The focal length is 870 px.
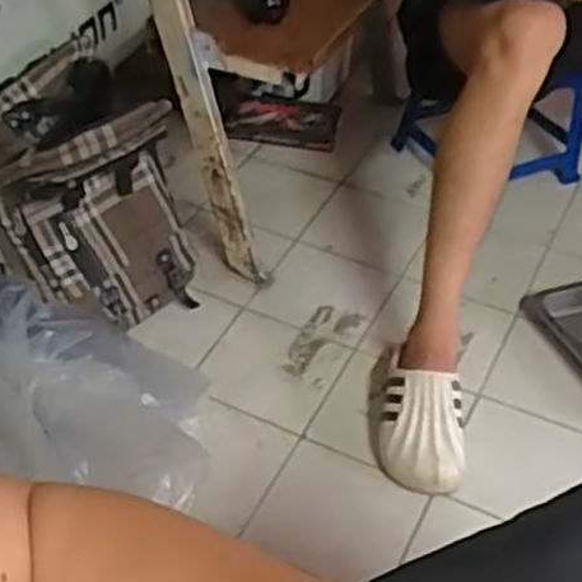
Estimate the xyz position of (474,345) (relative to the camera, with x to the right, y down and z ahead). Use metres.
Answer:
(0.277, 0.088, 1.365)

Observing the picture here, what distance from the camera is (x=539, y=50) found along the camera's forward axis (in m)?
1.086

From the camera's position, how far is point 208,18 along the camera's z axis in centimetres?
126.5

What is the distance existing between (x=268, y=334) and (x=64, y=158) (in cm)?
42.7

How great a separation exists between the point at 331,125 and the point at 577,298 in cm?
56.4

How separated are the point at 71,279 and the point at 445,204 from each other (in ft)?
1.696

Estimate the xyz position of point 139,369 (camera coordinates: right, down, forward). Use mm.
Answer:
(-200, 104, 1119)

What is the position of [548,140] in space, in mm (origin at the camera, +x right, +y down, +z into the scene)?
(451, -261, 1634)

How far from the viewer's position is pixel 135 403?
96.6cm

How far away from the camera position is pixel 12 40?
1189 millimetres

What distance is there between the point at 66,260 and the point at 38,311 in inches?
4.58

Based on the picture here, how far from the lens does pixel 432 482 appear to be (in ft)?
3.720

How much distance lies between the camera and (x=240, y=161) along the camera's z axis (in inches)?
64.87

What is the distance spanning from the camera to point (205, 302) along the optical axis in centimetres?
135.9

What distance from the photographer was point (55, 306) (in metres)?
1.159

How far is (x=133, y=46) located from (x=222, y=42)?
9.89 inches

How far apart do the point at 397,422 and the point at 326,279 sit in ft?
1.142

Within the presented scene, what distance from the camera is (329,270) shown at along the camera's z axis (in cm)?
146.2
